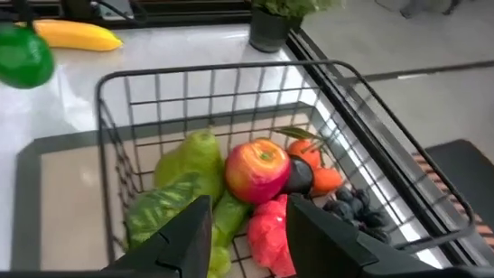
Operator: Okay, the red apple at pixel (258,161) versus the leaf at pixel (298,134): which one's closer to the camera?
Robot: the red apple
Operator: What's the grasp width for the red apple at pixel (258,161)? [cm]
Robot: 5.9 cm
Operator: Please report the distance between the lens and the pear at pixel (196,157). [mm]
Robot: 276 mm
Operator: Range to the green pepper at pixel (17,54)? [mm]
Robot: 314 mm
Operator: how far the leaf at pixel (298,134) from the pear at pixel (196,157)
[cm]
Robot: 15.0 cm
